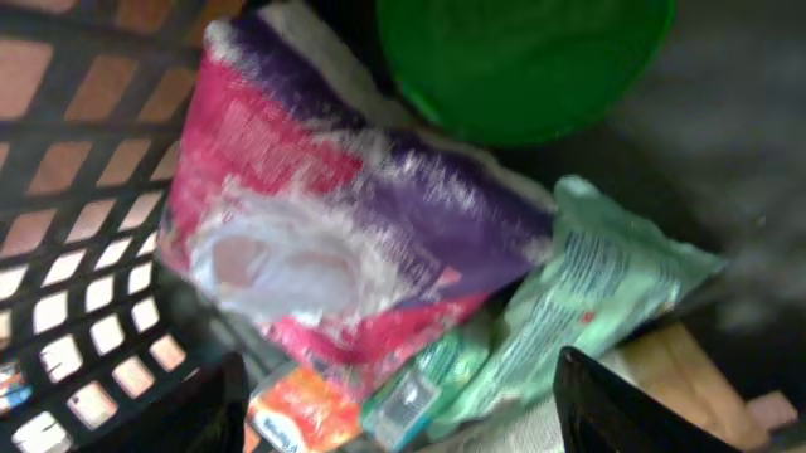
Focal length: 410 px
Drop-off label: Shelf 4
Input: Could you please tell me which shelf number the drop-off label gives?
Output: The drop-off label gives shelf 4.
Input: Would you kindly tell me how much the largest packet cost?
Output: Sorry, I can't tell its price.
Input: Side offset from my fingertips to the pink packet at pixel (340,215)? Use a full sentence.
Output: The off-center distance of the pink packet at pixel (340,215) from the gripper centerline is 20 mm to the left.
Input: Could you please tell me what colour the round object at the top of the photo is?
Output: The round object at the top is green.
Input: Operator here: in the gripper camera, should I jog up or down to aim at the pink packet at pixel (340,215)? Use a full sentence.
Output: For the fingers to point right at the pink packet at pixel (340,215), the wrist-cam view says move up.
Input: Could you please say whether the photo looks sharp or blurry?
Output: The photo looks rather blurry, with little fine detail visible.
